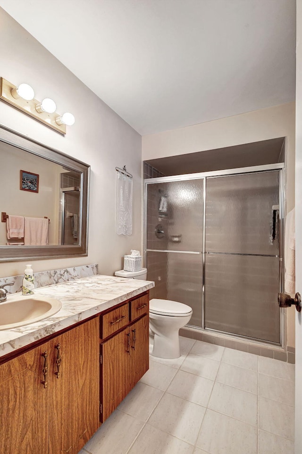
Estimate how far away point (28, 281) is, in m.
1.295
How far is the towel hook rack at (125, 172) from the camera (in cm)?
249.0
